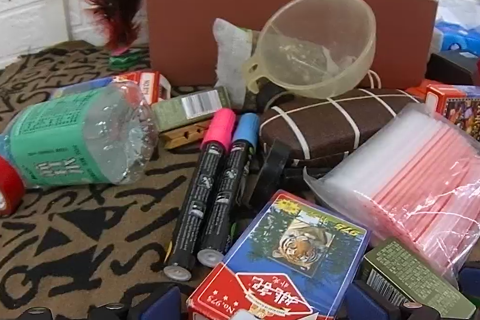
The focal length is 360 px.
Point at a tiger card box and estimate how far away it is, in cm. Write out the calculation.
Location: (284, 261)
Endpoints: (224, 258), (336, 311)
Size in pixels = sqrt((336 - 224)^2 + (311 - 258)^2) = 124 px
Physical size ≈ 5.7 cm
Depth = focal length * physical size / size in pixels = 360 * 5.7 / 124 = 16.5 cm
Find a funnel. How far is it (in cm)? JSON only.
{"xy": [317, 43], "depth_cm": 26.8}
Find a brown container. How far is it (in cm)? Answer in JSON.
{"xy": [195, 4], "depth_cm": 26.8}
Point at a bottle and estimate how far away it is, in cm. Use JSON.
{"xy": [85, 138], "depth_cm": 18.3}
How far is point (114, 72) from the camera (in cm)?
34.4
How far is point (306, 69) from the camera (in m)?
0.28
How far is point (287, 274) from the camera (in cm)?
16.2
